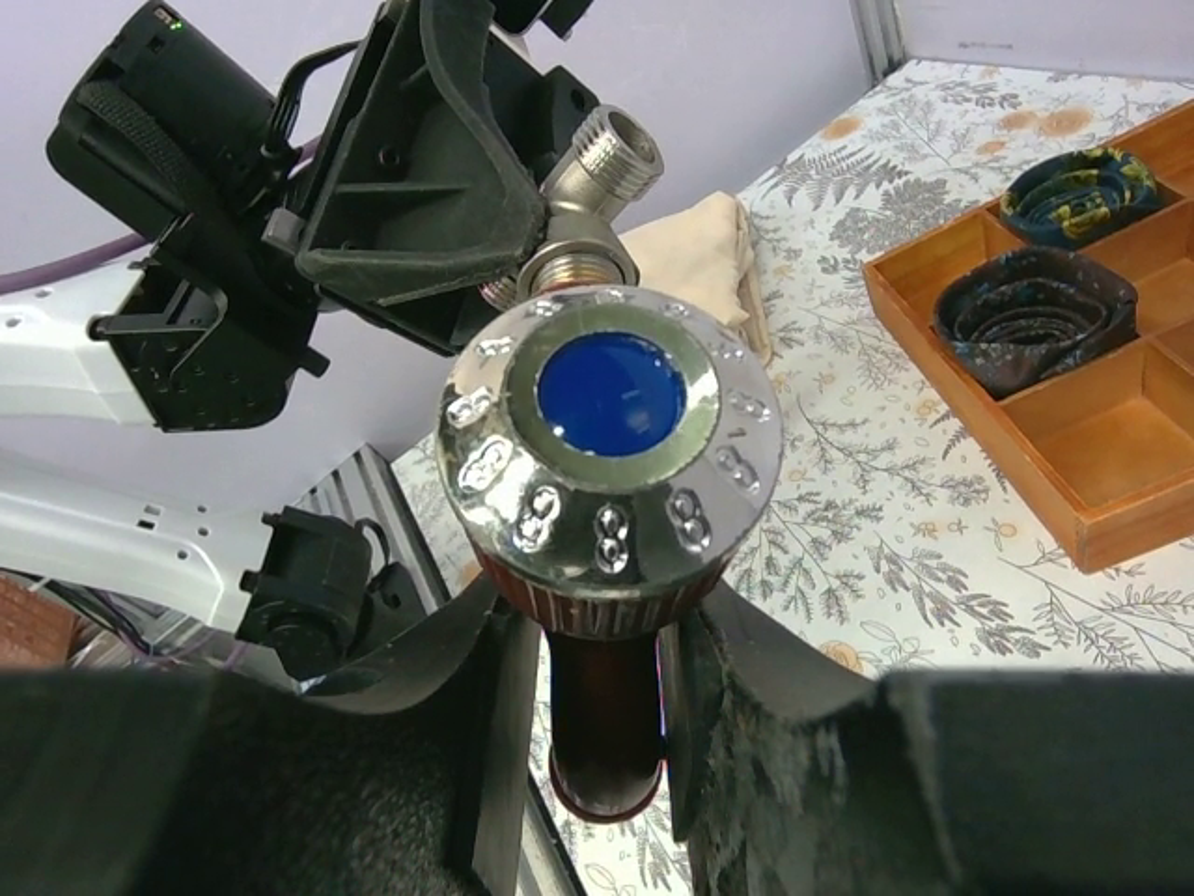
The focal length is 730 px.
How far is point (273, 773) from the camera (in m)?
0.04
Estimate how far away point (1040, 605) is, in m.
0.37
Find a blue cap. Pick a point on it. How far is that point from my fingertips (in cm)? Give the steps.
Where the fingertips would meet: at (600, 548), depth ≈ 14.9 cm
Blue cap: at (610, 391), depth ≈ 8.7 cm
Ahead = object depth − fingertip depth = 8.7 − 14.9 = -6.2 cm
Right of the fingertips ≈ 0.2 cm
Down from the fingertips ≈ -2.6 cm
Distance = √(ahead² + right² + down²) = √((-6.2)² + 0.2² + (-2.6)²) = 6.7 cm
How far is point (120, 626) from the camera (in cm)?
71.3
